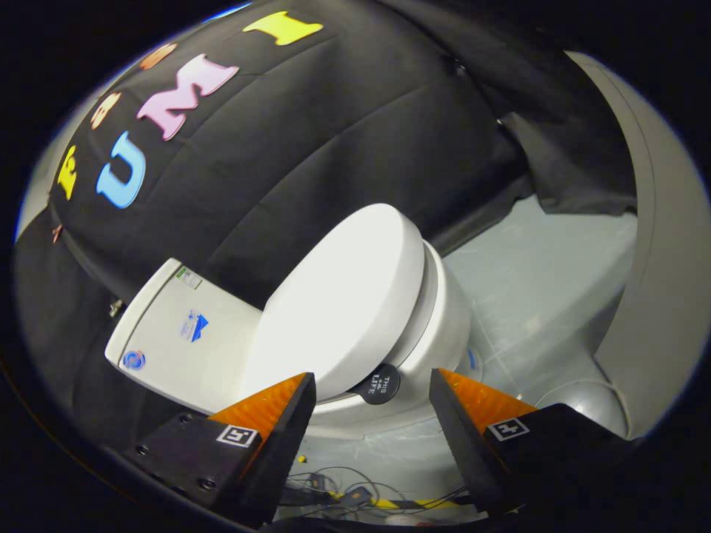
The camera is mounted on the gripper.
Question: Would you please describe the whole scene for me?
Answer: A wide-angle view looks down on a white toilet with its lid closed, standing on a pale, shiny floor in front of a black cloth backdrop. Colourful letters are fixed to the backdrop, and two gripper fingers with orange parts and square printed markers reach in from the bottom. Some cables and yellow-and-black tape lie on the floor near the lower edge.

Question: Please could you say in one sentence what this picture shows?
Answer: A gripper with two black and orange fingers is in front of a white toilet, with a black cloth decorated with colourful letters behind it.

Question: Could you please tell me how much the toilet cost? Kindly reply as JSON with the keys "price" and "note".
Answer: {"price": null, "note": "The price cannot be told from the photo."}

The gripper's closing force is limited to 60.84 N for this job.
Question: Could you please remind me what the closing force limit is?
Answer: It is 60.84 N.

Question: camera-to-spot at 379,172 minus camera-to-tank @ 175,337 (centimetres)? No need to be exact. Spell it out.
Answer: Thirty-two centimetres.

